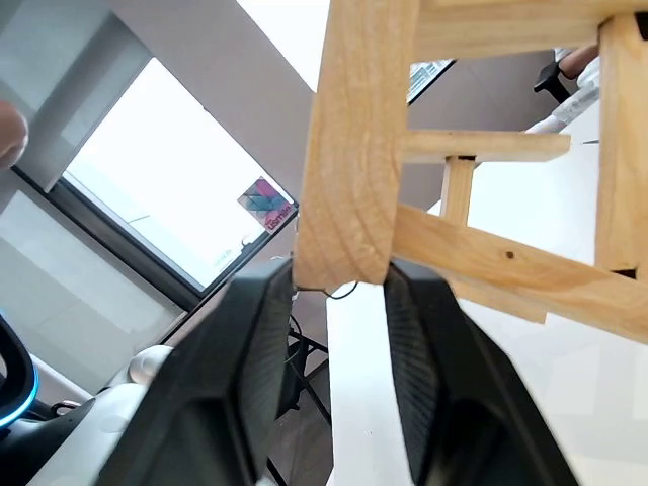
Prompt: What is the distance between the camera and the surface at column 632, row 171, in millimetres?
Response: Roughly 121 mm from the viewpoint.

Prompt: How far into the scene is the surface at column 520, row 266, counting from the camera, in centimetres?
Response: Looks like 12.0 cm.

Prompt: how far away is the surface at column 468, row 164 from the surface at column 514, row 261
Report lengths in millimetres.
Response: Roughly 73 mm.

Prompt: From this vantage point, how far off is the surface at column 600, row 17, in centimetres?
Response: Depth: 12.5 cm.

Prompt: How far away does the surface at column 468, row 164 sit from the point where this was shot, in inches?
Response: Somewhere near 6.7 in.

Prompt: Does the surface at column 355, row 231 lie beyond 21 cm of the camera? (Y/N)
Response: N

